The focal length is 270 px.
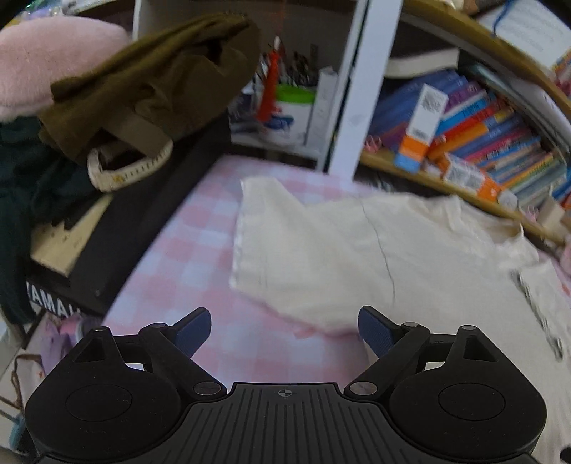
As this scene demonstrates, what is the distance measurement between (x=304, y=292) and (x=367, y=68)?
11.70 inches

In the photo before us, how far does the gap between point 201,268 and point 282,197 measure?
0.394 feet

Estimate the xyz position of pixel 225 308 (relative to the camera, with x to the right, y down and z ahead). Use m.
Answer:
(-0.049, 0.052, 0.209)

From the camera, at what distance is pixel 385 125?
0.409 meters

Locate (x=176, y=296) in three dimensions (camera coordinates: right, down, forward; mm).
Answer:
(-92, 43, 208)

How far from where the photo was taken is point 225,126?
15.37 inches

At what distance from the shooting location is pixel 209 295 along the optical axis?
0.215 meters

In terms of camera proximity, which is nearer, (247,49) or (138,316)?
(138,316)

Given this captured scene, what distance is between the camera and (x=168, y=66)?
0.669 ft

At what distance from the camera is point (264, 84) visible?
0.346 meters

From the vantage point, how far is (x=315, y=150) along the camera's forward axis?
0.456 m

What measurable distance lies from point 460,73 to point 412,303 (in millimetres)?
420

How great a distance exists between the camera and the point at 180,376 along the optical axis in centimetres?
6.3

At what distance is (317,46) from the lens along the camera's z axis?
1.424ft

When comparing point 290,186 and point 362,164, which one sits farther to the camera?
point 362,164

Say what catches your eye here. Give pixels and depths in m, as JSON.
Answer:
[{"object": "pink checked cover", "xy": [186, 250], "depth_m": 0.246}]

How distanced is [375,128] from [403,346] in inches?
16.89

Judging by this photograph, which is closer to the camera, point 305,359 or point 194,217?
point 305,359
